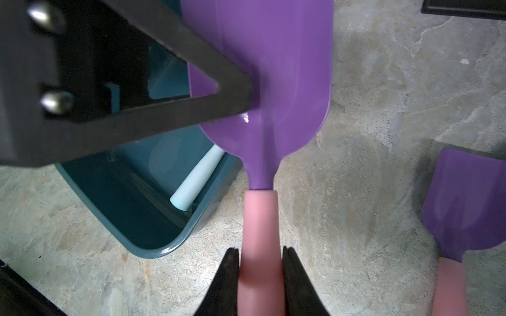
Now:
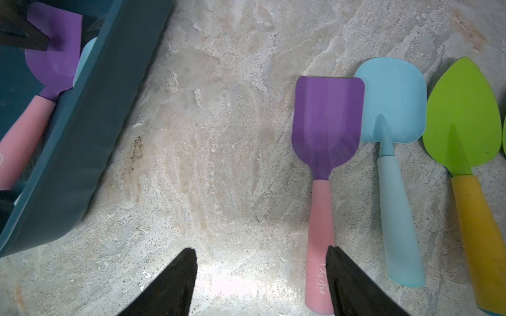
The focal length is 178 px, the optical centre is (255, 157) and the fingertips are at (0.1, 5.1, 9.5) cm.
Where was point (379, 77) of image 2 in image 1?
out of view
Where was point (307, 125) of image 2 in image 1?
[440, 196]
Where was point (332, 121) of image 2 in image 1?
[473, 200]
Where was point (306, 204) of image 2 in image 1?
[426, 277]
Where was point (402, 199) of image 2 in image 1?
out of view
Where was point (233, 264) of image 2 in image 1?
[336, 313]
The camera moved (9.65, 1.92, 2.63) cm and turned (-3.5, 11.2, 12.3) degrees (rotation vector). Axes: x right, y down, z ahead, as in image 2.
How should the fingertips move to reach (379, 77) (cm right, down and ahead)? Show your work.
Same point in image 1: out of view, so can't triangulate
Depth ≈ 19.1 cm
Right of the camera ≈ 13.3 cm
Down from the camera ≈ -8.0 cm
From the fingertips = (right, down, depth) − fingertips = (13.3, -8.0, 19.1) − (0.1, 5.1, 9.5) = (13.2, -13.1, 9.6) cm
If I closed now, would that point be between the fingertips? no
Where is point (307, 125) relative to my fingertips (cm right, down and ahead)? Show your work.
Same point in image 1: (440, 196)
Lens distortion: small
Without the rotation = (440, 196) rotated by (3.5, -11.2, -12.3) degrees = (381, 149)
Parallax in x = 381 − 307 = 74 px
Pixels from centre = 381 − 255 = 126 px
Depth = (focal length × move right − pixels from centre × move ahead) ÷ parallax = (178 × 9.65 − 126 × 2.63) ÷ 74 = (1717.7 − 331.38) ÷ 74 = 1386.32 ÷ 74 = 18.7 cm
Right of the camera ≈ 5.4 cm
Down from the camera ≈ -3.1 cm
From the fingertips = (right, down, depth) − fingertips = (5.4, -3.1, 18.7) − (0.1, 5.1, 9.5) = (5.3, -8.2, 9.2) cm
If I closed now, would that point be between the fingertips? no
